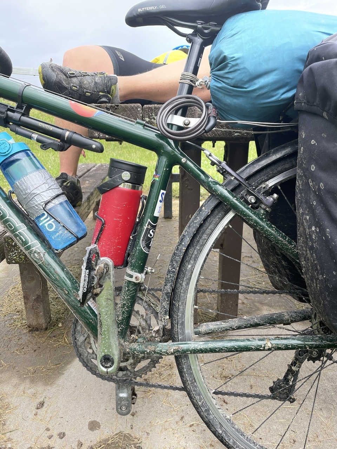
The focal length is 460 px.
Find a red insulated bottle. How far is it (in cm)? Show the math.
Location: (118, 209)
Opposite edges: (113, 264), (127, 161)
Apparent span = √((127 - 113)² + (264 - 161)²) = 104 px
Actual span ≈ 23.8 cm
Distance from the camera = focal length × actual span / apparent span = 460 × 23.8 / 104 = 105.3 cm
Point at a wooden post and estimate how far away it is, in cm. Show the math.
Location: (231, 243)
Opposite edges: (227, 318), (237, 143)
Apparent span = √((237 - 227)² + (318 - 143)²) = 175 px
Actual span ≈ 59.2 cm
Distance from the camera = focal length × actual span / apparent span = 460 × 59.2 / 175 = 155.6 cm
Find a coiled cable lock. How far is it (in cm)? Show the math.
Location: (192, 129)
Opposite edges: (157, 120), (216, 115)
Apparent span = √((216 - 157)² + (120 - 115)²) = 59 px
Actual span ≈ 13.1 cm
Distance from the camera = focal length × actual span / apparent span = 460 × 13.1 / 59 = 102.1 cm
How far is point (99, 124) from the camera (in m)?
1.051
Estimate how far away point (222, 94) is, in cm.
100.2
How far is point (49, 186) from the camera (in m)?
1.047
